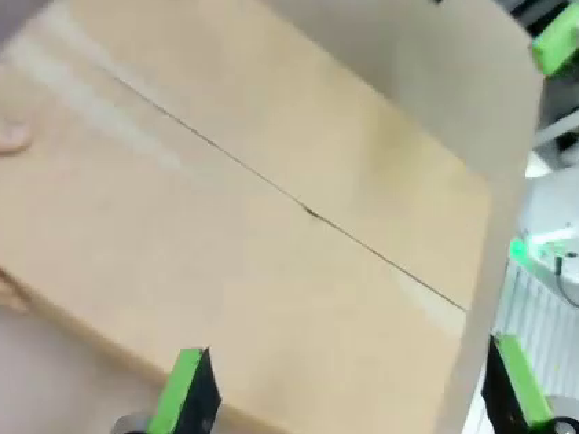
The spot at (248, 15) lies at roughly 13 in from the camera.
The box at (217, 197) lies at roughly 11 in from the camera.
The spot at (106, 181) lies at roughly 10 in from the camera.
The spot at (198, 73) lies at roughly 12 in from the camera.
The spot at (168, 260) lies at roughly 10 in from the camera.
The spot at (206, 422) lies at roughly 5 in from the camera.
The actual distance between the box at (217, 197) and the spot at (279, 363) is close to 4 in.
